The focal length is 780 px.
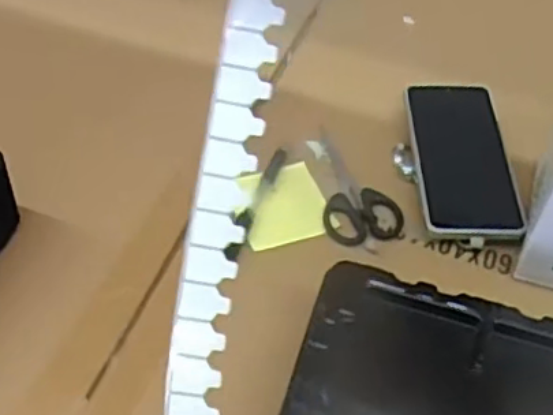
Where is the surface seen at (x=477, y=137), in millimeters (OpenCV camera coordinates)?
(171, -60, 675)

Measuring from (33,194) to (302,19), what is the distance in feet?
1.120

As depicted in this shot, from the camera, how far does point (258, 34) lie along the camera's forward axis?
16.44 inches

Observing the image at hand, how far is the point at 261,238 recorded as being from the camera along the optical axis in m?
0.621

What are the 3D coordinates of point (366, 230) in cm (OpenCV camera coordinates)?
(7.2, 1.8, 63.0)

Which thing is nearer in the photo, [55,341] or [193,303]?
[193,303]

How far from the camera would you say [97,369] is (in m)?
0.544

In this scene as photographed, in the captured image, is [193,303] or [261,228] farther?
[261,228]

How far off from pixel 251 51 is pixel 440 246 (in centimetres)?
27.8

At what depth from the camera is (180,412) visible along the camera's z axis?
410 millimetres

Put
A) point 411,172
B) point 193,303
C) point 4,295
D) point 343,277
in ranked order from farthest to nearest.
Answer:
point 411,172 > point 4,295 > point 343,277 > point 193,303

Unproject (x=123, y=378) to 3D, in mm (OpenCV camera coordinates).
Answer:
(-106, 119, 540)

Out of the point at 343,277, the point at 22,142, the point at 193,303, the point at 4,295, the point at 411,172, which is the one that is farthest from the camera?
the point at 22,142

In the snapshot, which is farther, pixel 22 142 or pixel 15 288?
pixel 22 142

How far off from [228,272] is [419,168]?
0.892 feet

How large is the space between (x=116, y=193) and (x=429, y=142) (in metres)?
0.354

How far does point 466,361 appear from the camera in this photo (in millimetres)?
494

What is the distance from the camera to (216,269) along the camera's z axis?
1.426ft

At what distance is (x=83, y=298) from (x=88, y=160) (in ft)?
1.035

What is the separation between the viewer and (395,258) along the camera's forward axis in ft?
2.033

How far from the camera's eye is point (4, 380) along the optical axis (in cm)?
53.4

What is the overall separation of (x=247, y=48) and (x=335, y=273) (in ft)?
0.571

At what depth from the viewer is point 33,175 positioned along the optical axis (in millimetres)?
849
